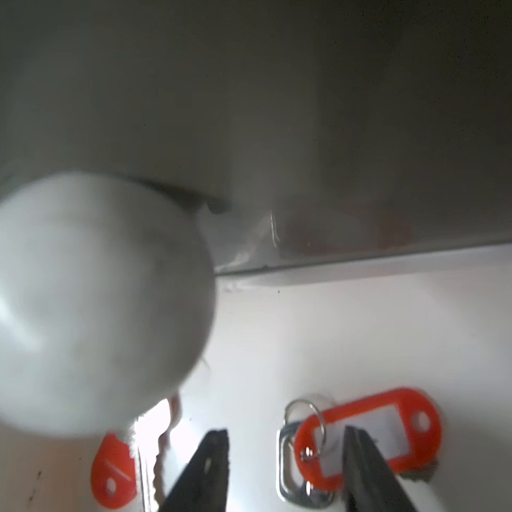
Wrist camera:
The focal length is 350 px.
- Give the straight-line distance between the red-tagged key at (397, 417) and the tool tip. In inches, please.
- Around 1.9 inches, I'd say.
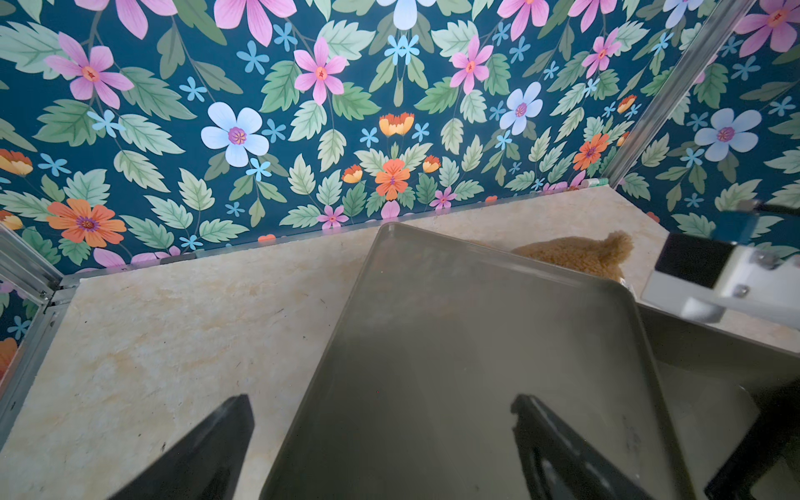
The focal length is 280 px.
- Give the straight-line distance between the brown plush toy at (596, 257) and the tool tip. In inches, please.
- Around 14.0 inches, I'd say.
